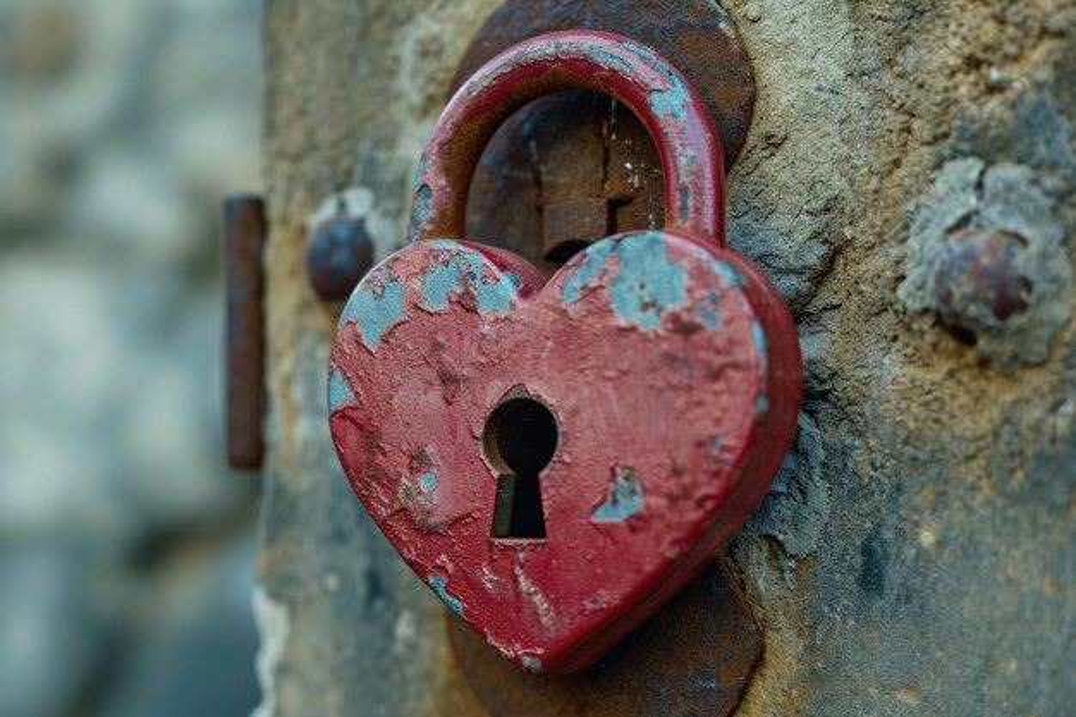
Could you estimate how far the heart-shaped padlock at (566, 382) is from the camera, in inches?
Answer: 8.6
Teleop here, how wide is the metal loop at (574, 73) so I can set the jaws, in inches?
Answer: 1.4
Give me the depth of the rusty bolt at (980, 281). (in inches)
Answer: 8.4
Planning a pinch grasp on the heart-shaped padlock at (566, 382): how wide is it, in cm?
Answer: 5.8
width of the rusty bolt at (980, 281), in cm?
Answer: 1.3
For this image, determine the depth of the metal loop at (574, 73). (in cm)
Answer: 23.1
